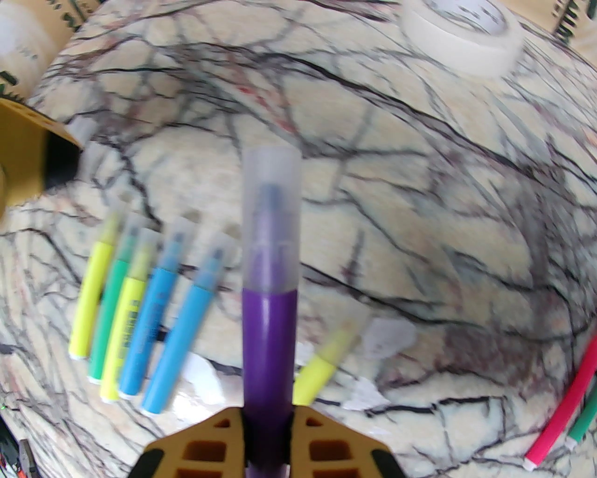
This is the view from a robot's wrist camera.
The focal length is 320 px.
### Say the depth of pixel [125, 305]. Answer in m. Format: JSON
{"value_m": 0.191}

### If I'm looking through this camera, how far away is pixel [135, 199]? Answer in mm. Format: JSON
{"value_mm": 225}

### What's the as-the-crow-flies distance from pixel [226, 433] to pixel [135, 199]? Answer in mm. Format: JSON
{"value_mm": 200}

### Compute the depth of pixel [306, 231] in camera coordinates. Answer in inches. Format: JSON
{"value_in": 7.2}

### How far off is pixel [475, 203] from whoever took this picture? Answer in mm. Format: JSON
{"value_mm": 159}

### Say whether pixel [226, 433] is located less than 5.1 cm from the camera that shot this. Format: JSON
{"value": false}

